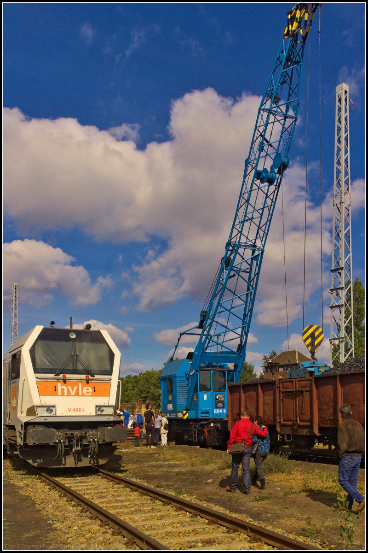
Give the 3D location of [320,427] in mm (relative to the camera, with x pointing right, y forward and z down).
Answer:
(3623, 11703, 4001)

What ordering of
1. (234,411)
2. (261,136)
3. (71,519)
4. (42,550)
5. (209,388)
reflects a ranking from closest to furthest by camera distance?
(42,550) < (71,519) < (234,411) < (209,388) < (261,136)

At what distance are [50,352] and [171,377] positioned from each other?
10368 millimetres

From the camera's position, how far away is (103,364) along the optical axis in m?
10.7

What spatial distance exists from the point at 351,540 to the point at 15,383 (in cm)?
812

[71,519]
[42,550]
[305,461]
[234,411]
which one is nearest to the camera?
[42,550]

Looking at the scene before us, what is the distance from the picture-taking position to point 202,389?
18156mm

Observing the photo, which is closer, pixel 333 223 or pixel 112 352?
pixel 112 352

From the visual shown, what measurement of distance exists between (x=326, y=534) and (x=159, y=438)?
13922 mm

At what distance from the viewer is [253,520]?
262 inches

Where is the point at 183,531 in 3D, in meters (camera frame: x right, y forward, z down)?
(0.00, 6.02, 3.46)

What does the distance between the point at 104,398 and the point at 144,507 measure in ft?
11.5

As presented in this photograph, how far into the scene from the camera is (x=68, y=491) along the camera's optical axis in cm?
830

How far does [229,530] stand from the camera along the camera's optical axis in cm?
595

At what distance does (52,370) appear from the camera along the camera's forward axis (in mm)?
10031

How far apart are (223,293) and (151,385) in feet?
137

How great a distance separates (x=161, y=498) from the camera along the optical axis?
25.4 ft

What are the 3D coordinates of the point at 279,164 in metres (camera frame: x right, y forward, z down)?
(4.99, 23.09, -5.85)

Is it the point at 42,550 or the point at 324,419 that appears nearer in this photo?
the point at 42,550

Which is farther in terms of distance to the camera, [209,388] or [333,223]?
[333,223]

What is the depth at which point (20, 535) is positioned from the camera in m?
6.10

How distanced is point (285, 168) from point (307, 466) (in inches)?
644

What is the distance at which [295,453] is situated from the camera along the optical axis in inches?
514
